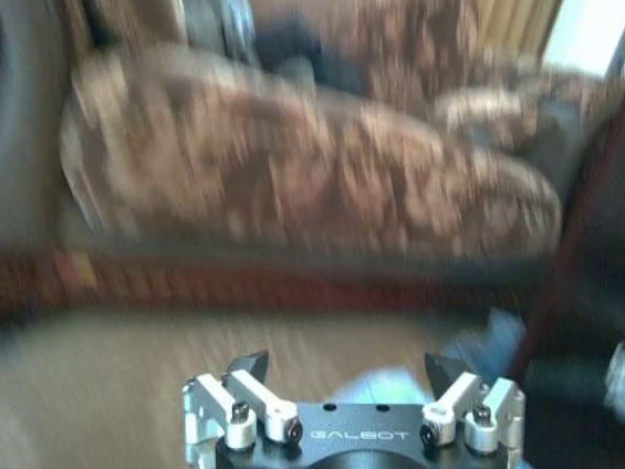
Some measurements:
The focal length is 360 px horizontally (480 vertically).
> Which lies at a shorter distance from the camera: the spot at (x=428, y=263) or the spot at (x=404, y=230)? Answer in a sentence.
Of the spot at (x=428, y=263) and the spot at (x=404, y=230), the shallower in depth is the spot at (x=404, y=230).
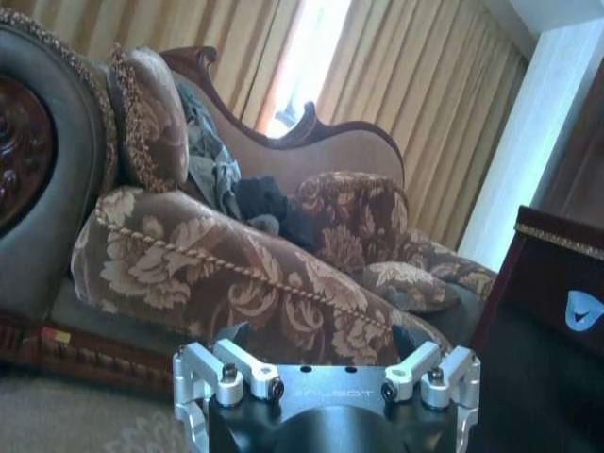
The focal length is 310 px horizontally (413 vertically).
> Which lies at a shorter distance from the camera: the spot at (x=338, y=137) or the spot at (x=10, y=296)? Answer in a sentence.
Of the spot at (x=338, y=137) and the spot at (x=10, y=296), the shallower in depth is the spot at (x=10, y=296).
